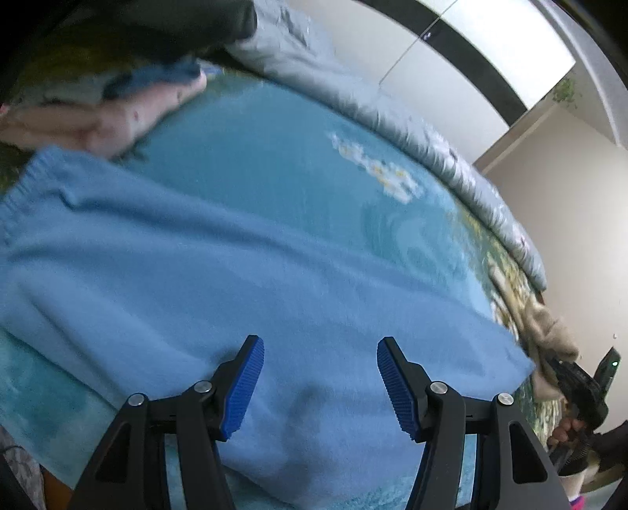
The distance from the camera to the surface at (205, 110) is 0.248m.
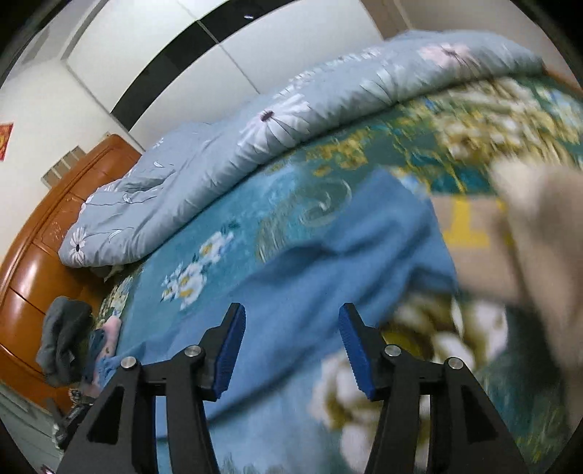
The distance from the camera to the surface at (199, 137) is 1.078m.
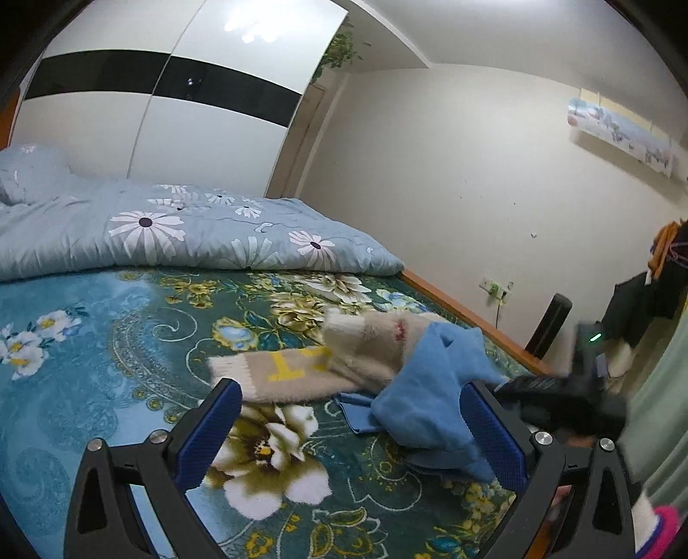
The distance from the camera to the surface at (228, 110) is 1.239m.
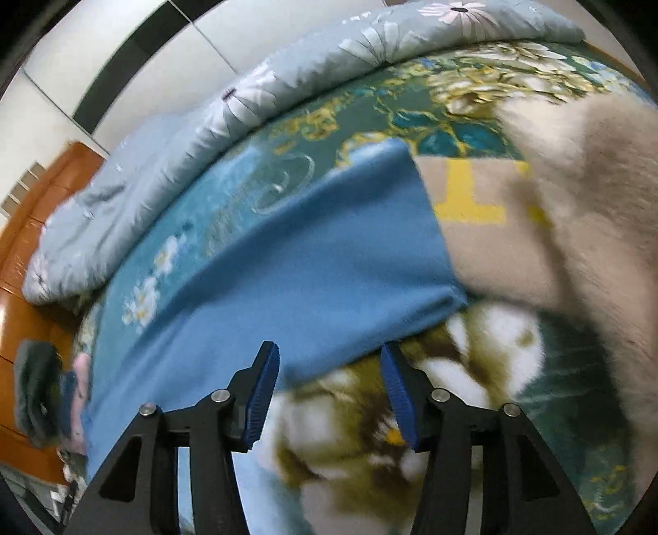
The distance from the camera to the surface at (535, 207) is 0.097m.
